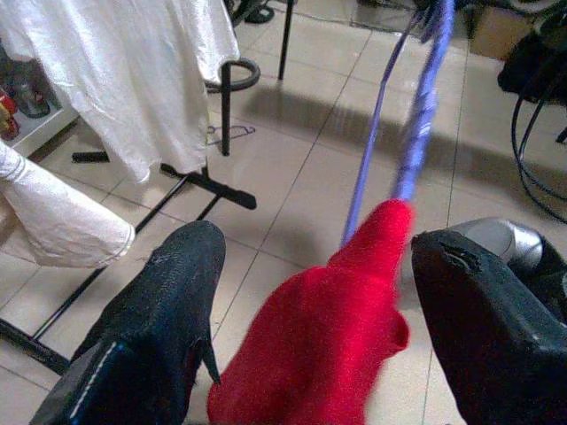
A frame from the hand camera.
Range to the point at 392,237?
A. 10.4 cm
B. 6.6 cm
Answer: A
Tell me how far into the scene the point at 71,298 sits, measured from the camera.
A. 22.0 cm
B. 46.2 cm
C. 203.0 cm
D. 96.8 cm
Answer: D
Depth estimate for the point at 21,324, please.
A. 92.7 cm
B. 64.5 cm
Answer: A
